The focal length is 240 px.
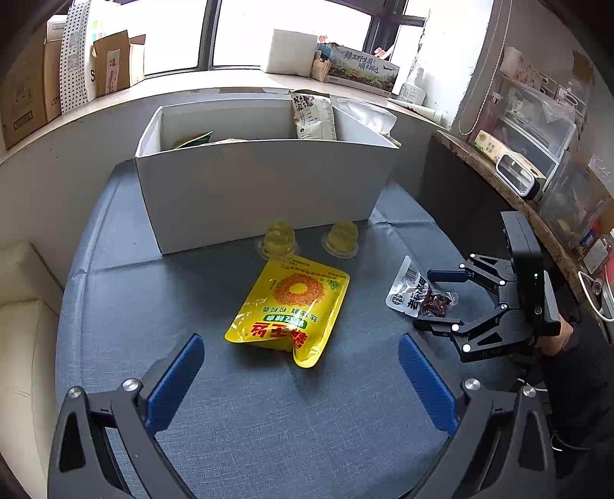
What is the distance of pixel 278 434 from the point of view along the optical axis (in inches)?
5.83

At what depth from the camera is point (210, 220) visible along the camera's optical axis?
22.7cm

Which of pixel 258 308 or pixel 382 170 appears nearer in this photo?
pixel 258 308

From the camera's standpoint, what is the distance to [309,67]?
609mm

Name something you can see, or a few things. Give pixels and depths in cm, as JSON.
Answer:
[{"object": "packet", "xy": [416, 294], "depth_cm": 24.2}, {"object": "yellow snack pouch", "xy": [290, 307], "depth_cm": 20.1}, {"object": "white cardboard box", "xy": [261, 192], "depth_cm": 22.7}, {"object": "tabletop", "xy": [269, 422], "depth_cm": 15.3}, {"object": "tall white snack bag", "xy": [313, 117], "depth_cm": 32.3}]

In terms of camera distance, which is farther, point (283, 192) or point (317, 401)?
point (283, 192)

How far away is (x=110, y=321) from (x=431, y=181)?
0.945m

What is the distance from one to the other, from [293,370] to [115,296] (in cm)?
19.4

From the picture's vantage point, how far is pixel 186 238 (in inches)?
9.04

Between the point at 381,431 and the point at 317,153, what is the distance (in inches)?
10.45

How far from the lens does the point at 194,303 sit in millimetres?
205

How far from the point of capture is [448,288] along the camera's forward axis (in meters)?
0.281

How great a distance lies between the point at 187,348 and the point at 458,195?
1.124 metres

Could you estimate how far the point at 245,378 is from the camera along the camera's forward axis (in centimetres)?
17.3

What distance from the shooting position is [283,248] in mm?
253

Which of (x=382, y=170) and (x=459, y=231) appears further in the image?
(x=459, y=231)

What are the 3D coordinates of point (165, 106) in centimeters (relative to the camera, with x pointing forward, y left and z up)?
(25.1, 20.7, 24.1)

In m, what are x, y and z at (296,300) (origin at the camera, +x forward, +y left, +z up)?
(0.209, 0.006, -0.030)
